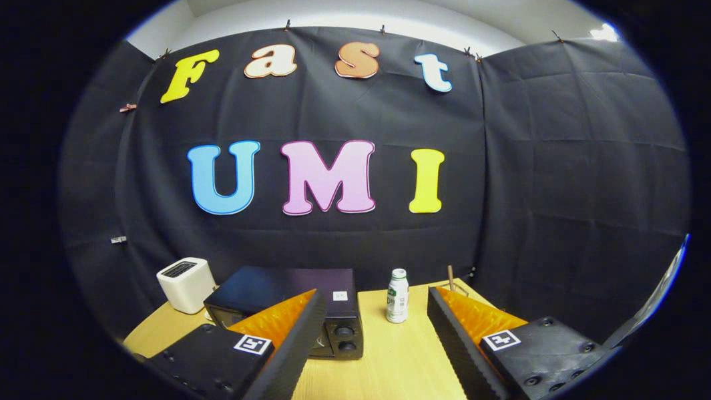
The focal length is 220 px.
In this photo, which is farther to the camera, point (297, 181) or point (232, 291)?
point (297, 181)

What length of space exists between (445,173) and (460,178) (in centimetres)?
9.6

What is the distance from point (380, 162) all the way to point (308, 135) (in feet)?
1.076

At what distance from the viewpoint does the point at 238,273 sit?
516 millimetres

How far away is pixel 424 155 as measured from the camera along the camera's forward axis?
940mm

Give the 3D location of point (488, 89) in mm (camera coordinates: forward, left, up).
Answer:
(957, -763, 764)

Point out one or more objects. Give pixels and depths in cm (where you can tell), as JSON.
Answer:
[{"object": "small bottle", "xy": [398, 295], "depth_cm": 52.7}, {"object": "wooden table", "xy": [392, 379]}, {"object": "toaster oven", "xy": [276, 285], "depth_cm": 46.1}]

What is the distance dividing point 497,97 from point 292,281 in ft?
4.486

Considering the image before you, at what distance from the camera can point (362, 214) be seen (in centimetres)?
90.2

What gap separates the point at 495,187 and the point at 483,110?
0.532m

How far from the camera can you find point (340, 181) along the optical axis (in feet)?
2.886

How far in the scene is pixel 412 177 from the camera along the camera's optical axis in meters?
0.935

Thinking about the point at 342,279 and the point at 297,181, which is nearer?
the point at 342,279

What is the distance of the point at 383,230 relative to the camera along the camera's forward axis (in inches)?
36.29

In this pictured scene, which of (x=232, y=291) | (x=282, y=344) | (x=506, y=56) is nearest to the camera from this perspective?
(x=282, y=344)

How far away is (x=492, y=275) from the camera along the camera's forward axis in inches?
36.51

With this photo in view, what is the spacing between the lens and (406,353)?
387mm

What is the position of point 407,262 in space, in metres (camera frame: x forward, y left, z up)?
(0.948, -0.235, -0.332)
